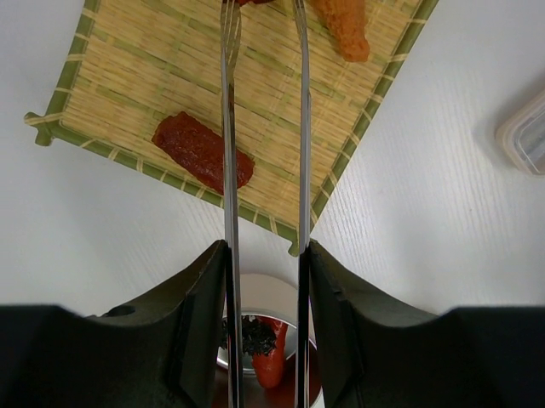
Input: How far is the spot at (529, 22) from where the picture was taken? I need it in m.
Output: approx. 0.231 m
Input: Estimate the camera's range to the spot at (48, 156). I need it in m.
Output: approx. 0.257 m
Input: Straight-line distance, the spot at (370, 211) to the spot at (256, 104)? I need it in m.
Output: approx. 0.126 m
Input: Length of the straight line joining the spot at (472, 68) and the spot at (529, 22)? I need it in m.
Output: approx. 0.045 m
Input: What's the distance between the spot at (33, 182) and the spot at (467, 65)? I need it in m.
Output: approx. 0.345 m
